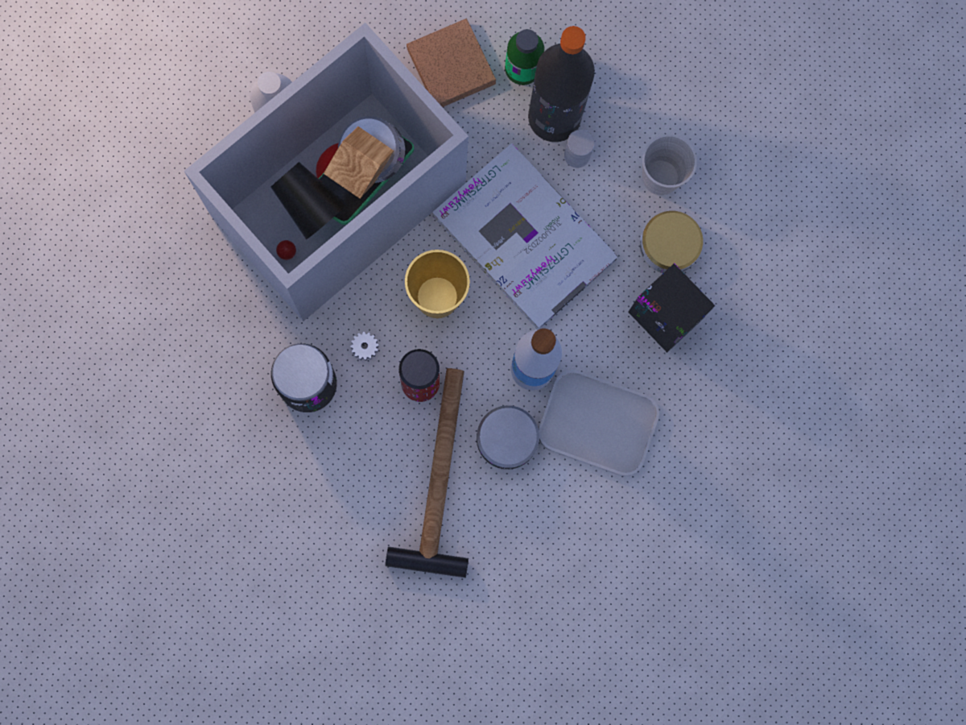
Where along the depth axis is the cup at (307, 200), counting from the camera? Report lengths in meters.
1.89 m
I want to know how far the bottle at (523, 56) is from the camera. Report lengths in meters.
2.02 m
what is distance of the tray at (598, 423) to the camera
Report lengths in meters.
2.03 m
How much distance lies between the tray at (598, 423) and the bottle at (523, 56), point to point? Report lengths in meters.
0.51 m
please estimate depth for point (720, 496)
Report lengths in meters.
2.02 m
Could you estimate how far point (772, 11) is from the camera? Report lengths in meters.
2.13 m
